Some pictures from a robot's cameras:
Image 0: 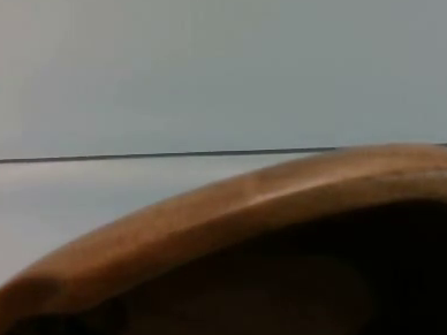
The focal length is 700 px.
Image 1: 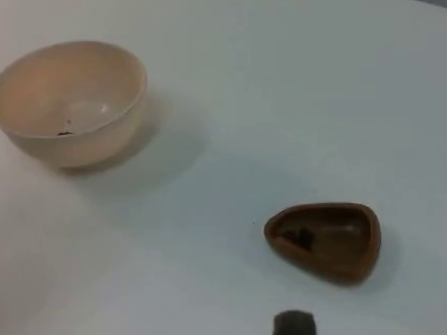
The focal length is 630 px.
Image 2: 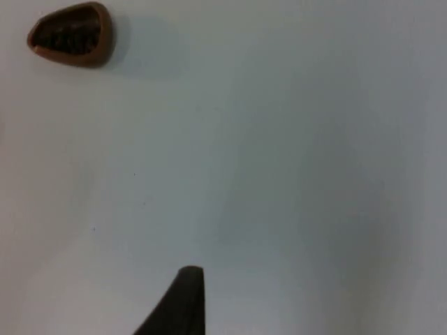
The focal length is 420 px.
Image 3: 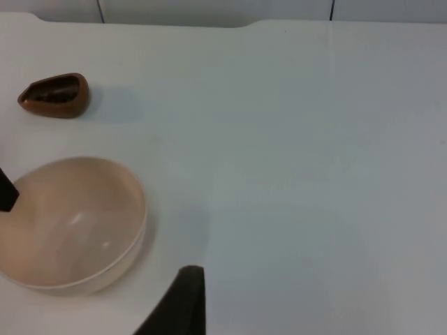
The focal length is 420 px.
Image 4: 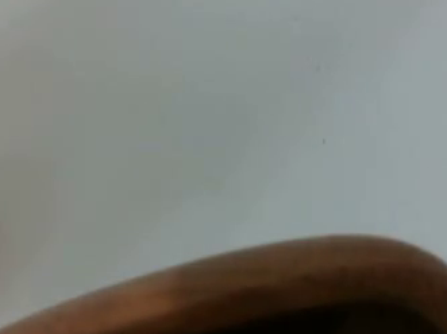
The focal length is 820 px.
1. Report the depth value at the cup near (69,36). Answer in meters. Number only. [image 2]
0.469
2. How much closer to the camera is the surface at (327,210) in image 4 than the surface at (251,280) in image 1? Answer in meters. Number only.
0.105
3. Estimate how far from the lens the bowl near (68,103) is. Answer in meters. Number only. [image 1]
0.667
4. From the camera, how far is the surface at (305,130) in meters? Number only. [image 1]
0.629
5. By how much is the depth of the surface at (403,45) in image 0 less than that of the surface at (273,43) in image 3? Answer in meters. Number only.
0.242
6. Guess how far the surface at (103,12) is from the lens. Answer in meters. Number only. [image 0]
0.458
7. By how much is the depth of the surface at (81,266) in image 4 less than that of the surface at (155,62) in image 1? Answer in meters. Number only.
0.387
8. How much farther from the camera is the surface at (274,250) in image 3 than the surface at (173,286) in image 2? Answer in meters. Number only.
0.336
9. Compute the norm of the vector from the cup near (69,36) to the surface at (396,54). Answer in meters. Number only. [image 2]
0.347
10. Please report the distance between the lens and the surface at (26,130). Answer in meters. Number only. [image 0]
0.491
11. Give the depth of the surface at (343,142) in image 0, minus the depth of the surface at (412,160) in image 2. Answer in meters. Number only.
0.062
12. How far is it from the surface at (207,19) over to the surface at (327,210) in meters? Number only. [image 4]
0.107
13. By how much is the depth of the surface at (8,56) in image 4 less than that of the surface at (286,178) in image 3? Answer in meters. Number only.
0.149
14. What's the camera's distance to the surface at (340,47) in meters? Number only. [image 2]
0.443
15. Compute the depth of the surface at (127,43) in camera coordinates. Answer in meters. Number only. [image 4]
0.373
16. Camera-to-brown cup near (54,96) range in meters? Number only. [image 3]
0.595
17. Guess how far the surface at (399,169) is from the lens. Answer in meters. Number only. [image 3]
0.503
